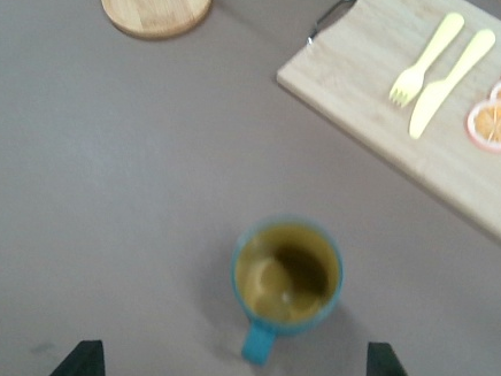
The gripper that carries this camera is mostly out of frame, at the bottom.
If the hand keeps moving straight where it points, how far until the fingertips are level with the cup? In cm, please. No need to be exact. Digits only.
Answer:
18
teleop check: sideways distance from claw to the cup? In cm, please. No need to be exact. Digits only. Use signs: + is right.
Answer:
3
